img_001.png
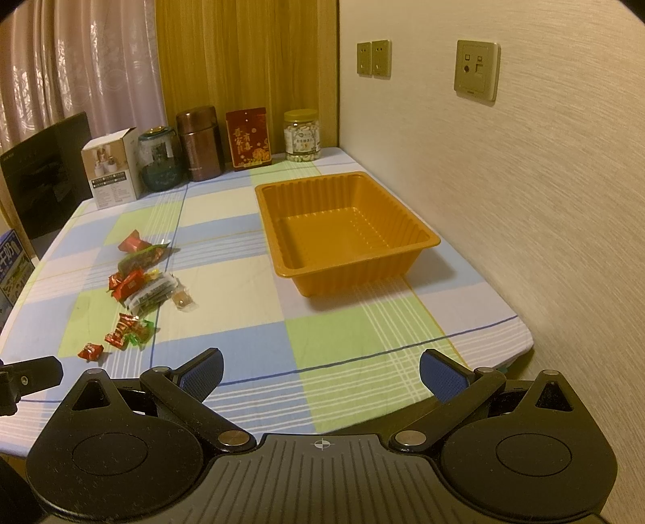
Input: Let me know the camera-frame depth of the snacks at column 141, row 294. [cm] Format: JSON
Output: {"value_cm": 37.8}
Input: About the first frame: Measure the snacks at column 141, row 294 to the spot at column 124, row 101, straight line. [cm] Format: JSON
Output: {"value_cm": 151.2}
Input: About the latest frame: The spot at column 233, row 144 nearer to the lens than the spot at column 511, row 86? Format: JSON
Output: {"value": false}
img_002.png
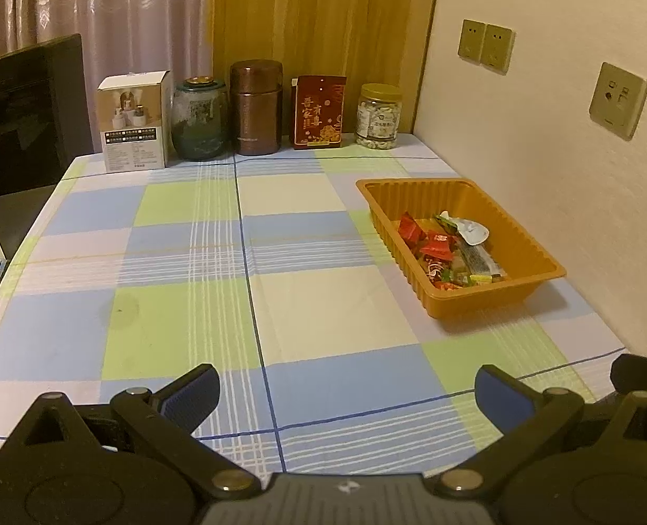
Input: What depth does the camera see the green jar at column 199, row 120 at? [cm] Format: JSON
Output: {"value_cm": 72.4}
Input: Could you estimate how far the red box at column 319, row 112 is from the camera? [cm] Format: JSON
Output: {"value_cm": 79.3}
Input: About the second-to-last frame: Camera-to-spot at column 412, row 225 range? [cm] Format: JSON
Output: {"value_cm": 41.1}
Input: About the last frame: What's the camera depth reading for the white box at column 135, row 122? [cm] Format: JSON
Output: {"value_cm": 66.6}
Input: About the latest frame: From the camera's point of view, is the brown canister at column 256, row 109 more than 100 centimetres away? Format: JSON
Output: {"value": false}
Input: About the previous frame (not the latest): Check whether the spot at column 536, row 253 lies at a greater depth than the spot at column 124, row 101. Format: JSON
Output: {"value": false}
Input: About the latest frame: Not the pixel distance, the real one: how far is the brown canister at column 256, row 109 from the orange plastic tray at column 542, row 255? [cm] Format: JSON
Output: {"value_cm": 59.7}
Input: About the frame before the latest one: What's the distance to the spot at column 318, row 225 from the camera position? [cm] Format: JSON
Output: {"value_cm": 53.1}
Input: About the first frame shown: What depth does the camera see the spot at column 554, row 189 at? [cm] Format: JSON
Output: {"value_cm": 25.3}
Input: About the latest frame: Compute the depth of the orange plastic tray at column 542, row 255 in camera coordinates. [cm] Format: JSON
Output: {"value_cm": 47.2}
